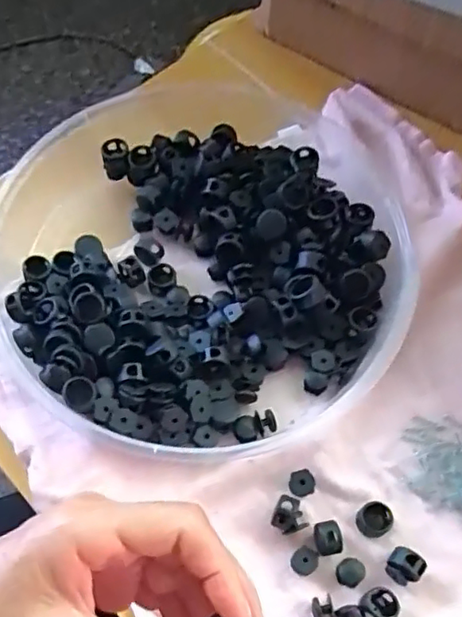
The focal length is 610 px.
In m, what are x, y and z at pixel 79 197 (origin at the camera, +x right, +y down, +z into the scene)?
(-0.096, -0.064, 0.403)

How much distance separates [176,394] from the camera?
12.55 inches

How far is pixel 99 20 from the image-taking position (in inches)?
52.55

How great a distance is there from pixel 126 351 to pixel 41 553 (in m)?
0.140

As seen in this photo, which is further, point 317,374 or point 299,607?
point 317,374

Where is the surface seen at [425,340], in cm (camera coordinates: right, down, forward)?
(10.9, 2.2, 36.2)

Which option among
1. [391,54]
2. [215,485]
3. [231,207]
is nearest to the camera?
[215,485]

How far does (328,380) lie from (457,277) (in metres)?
0.104

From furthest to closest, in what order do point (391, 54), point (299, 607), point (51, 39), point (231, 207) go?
point (51, 39), point (391, 54), point (231, 207), point (299, 607)

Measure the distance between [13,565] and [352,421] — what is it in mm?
195

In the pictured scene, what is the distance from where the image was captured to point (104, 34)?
4.414 feet

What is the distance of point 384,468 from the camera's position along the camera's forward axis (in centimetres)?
32.3

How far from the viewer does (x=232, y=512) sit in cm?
30.8

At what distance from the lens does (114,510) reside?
0.695 feet

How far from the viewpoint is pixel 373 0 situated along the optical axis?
0.419 m

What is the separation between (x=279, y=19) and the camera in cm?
47.7

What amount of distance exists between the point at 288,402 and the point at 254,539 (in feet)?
0.263

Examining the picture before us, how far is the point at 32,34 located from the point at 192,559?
1.281m

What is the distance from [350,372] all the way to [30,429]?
178 mm

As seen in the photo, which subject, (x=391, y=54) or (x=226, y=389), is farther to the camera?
(x=391, y=54)

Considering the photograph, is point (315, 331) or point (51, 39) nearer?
point (315, 331)

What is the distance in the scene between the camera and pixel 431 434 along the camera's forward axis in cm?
33.3

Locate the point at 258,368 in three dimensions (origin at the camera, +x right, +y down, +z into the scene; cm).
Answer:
(1.5, 3.6, 34.5)
